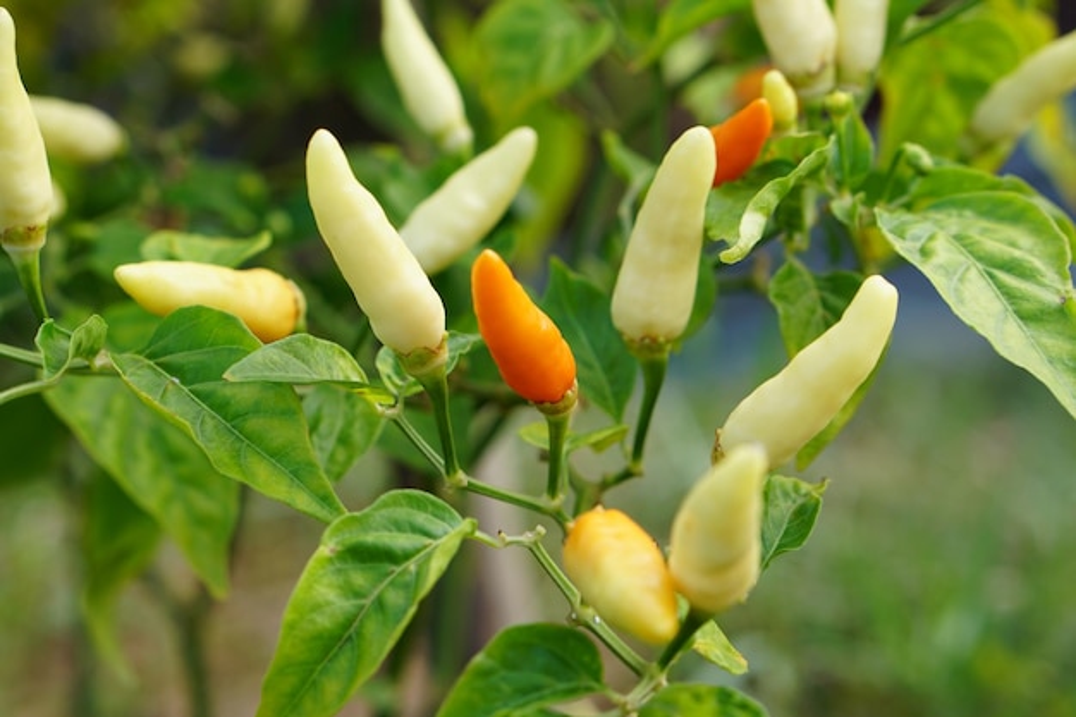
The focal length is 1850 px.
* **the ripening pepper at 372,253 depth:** 30.1 cm.
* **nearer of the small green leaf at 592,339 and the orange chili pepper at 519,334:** The orange chili pepper.
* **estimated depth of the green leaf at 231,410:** 30.9 cm.
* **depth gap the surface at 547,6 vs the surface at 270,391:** 17.0 cm.
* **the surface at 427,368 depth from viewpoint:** 31.7 cm.
